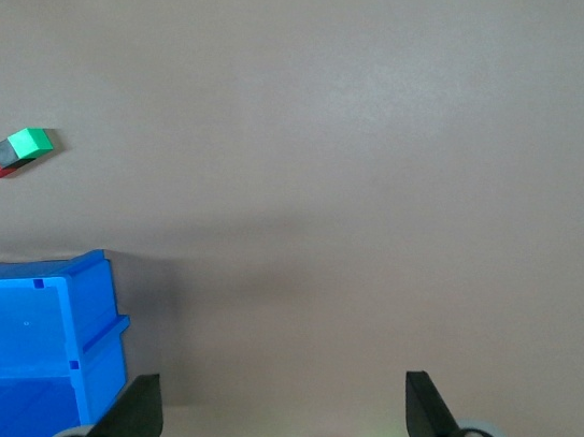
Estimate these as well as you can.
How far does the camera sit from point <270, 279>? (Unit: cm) 67.8
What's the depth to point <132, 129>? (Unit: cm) 65.4
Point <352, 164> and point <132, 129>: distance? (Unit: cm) 34.2
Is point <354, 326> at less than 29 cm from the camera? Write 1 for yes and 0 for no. 0
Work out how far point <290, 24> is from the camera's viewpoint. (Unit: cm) 60.9
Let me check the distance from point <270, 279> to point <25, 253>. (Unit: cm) 40.9
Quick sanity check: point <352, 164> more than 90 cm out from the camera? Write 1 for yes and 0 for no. 0
